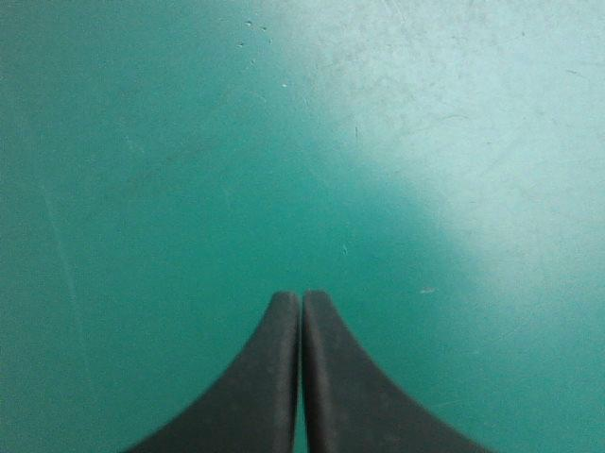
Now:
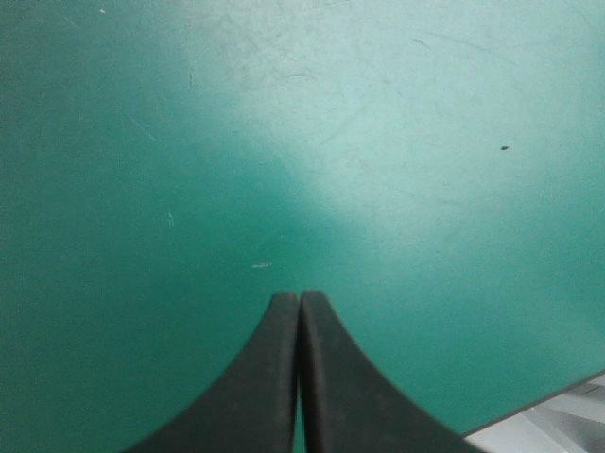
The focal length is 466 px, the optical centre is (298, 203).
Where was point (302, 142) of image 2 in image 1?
[459, 175]
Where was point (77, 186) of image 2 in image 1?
[268, 226]
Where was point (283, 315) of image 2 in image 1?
on the gripper
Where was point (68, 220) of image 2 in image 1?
[263, 254]
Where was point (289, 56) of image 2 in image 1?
[443, 100]
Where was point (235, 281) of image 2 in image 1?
[405, 305]
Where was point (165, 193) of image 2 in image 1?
[339, 229]
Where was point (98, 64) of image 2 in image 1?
[282, 127]
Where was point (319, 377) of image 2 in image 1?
on the gripper
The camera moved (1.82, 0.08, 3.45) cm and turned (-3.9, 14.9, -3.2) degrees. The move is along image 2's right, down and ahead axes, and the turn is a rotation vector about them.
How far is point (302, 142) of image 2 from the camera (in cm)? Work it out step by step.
Match in image 1: (459, 175)
Lens distortion: small
Corrected for the turn = (459, 175) rotated by (3.9, -14.9, 3.2) degrees = (335, 151)
Parallax in x = 335 − 302 = 33 px
Pixels from centre = 335 − 298 = 37 px
Depth = (focal length × move right − pixels from centre × move ahead) ÷ parallax = (466 × 1.82 − 37 × 3.45) ÷ 33 = (848.12 − 127.65) ÷ 33 = 720.47 ÷ 33 = 21.8 cm
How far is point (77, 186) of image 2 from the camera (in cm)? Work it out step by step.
Match in image 1: (268, 226)
Lens distortion: small
Corrected for the turn = (268, 226) rotated by (3.9, -14.9, 3.2) degrees = (141, 189)
Parallax in x = 141 − 77 = 64 px
Pixels from centre = 141 − 298 = -157 px
Depth = (focal length × move right − pixels from centre × move ahead) ÷ parallax = (466 × 1.82 − (-157) × 3.45) ÷ 64 = (848.12 − (-541.65)) ÷ 64 = 1389.77 ÷ 64 = 21.7 cm
